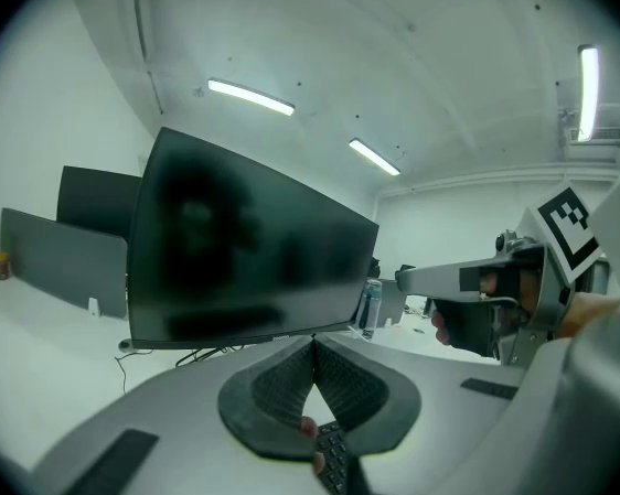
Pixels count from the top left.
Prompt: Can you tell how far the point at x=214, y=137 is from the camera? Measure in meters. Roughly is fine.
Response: Looks like 2.63 meters.

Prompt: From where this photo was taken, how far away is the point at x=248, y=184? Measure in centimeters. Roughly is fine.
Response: Its depth is about 28 centimeters.

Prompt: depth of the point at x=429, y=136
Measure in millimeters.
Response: It's 2269 millimeters away.

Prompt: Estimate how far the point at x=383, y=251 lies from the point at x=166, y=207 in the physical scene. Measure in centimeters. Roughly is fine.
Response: Around 415 centimeters.

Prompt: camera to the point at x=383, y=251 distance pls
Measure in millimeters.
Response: Depth: 3844 millimeters.

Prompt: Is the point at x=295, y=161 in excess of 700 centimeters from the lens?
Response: nope

